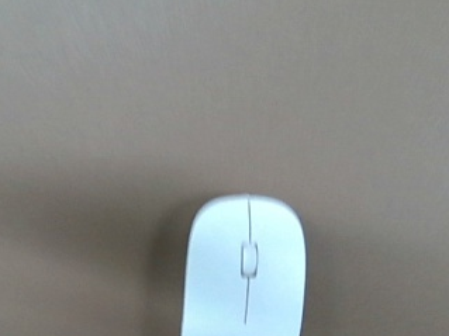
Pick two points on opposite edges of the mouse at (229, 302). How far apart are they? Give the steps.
Physical span ≈ 5.9 cm
Endpoints: (183, 299), (303, 307)
Span in pixels = √((303 − 183)² + (307 − 299)²) = 120 px
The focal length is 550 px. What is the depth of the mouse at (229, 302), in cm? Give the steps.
Depth = focal length × physical span ÷ span in pixels = 550 × 5.9 ÷ 120 = 27.0 cm
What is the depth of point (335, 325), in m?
0.290
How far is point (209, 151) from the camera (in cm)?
25.8
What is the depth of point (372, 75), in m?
0.254
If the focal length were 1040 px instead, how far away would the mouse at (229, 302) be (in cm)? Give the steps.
Depth = focal length × physical span ÷ span in pixels = 1040 × 5.9 ÷ 120 = 51.1 cm
